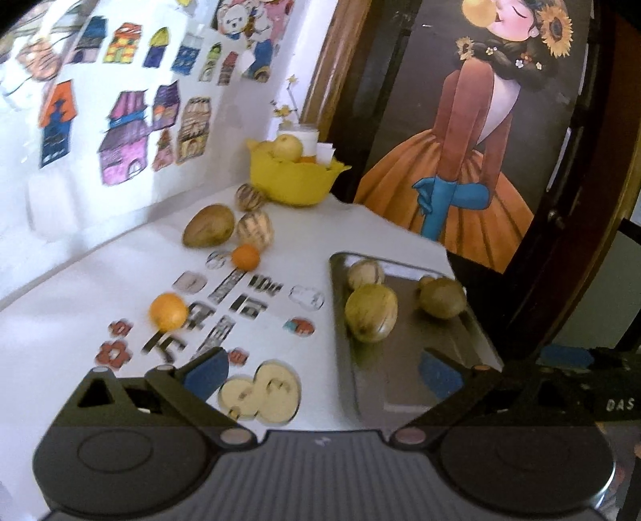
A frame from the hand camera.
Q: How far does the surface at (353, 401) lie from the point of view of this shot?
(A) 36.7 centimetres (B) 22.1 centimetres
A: B
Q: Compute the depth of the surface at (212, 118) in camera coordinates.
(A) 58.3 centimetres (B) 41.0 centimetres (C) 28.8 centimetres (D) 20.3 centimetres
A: B
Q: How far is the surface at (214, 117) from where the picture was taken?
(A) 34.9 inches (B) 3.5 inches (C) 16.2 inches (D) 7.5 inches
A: C
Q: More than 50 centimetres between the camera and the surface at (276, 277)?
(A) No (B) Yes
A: A
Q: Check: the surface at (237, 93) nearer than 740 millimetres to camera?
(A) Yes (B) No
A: A
